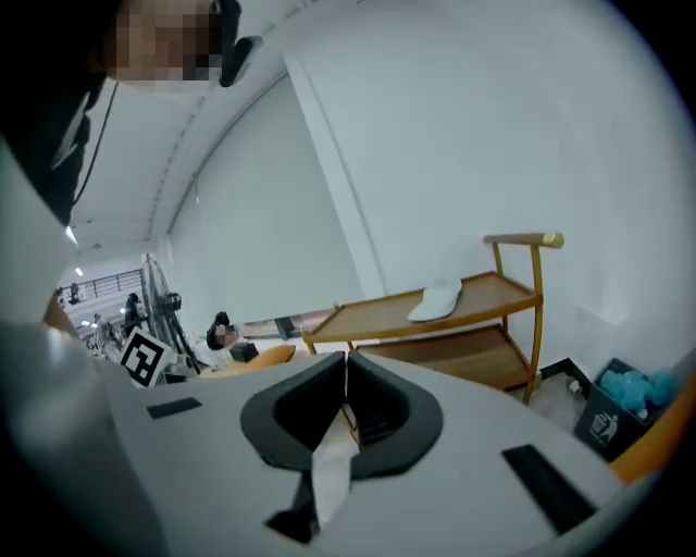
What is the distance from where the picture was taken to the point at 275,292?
3.790ft

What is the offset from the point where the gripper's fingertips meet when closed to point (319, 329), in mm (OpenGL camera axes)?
(-96, -135, -430)

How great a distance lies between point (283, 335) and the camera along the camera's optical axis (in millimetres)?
1299

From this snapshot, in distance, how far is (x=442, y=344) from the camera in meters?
0.558

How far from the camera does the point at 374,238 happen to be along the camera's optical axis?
26.36 inches

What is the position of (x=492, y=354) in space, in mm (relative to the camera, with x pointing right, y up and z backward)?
(454, -257, -396)

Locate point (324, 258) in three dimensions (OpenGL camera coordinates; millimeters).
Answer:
(-145, 90, -945)

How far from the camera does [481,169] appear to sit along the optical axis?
453 millimetres

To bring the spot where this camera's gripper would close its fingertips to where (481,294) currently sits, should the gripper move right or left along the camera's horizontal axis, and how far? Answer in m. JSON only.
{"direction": "right", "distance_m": 0.365}

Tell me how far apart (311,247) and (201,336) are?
2674 mm

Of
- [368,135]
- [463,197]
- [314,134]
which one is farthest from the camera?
[314,134]

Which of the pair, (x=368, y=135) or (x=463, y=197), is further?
(x=368, y=135)

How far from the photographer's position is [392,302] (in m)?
0.580

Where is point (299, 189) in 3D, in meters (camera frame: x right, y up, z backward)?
(-0.303, 0.509, -0.914)

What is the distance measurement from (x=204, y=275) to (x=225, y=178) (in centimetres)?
116.6

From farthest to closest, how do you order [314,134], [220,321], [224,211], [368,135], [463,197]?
1. [220,321]
2. [224,211]
3. [314,134]
4. [368,135]
5. [463,197]

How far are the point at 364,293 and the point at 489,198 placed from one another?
24.84 inches

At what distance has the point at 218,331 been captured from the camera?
143.4cm

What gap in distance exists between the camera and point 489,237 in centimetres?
45.7

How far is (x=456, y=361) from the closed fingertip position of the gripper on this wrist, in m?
0.552

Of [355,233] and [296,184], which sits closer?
[355,233]

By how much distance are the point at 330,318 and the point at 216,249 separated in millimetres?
1520

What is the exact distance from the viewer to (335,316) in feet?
2.092

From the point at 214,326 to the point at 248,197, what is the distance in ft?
4.666

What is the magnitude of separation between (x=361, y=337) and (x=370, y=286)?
0.324 metres

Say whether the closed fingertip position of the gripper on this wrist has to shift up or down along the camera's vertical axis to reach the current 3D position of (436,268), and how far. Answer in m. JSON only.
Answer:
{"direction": "up", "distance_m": 0.075}

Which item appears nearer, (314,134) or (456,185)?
(456,185)
